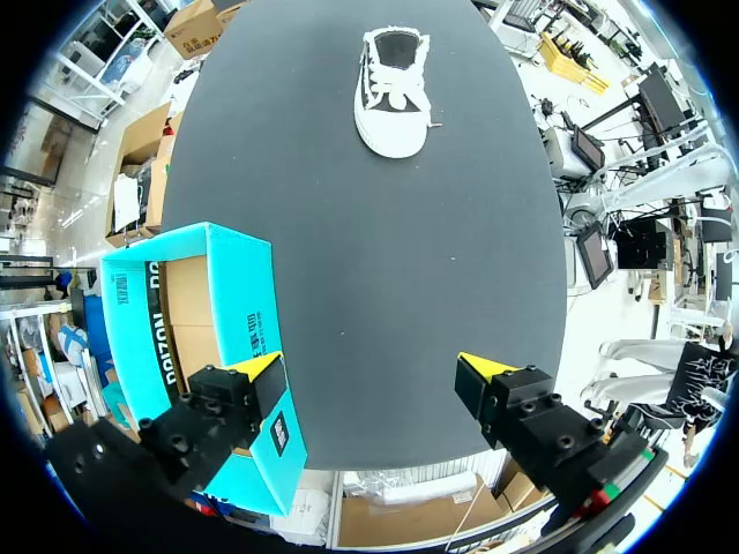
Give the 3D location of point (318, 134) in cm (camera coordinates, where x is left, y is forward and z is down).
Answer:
(7.8, 30.9, -19.8)

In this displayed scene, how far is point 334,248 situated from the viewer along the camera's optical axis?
0.312 m

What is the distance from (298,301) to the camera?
31.2 cm

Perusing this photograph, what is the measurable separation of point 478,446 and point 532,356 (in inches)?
7.43

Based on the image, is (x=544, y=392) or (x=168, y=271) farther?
(x=168, y=271)

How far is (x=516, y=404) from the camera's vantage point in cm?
6.1

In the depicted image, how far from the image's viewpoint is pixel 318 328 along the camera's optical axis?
0.313 m

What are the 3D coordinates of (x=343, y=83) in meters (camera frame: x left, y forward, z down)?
(0.046, 0.308, -0.304)

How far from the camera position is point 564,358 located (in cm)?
111.0

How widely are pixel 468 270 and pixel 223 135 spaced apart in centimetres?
44.1

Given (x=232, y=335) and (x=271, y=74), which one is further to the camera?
(x=271, y=74)

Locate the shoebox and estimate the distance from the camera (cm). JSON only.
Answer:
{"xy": [202, 335], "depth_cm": 30.3}

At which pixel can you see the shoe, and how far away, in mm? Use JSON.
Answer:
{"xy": [395, 91], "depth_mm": 235}

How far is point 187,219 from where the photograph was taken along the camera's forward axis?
305 millimetres

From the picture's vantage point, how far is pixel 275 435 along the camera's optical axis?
0.734ft

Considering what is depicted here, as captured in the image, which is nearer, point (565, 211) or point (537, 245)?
point (537, 245)

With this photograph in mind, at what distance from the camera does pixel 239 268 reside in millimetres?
218

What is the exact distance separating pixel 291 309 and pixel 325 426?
190 millimetres

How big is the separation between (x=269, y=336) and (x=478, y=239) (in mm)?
305
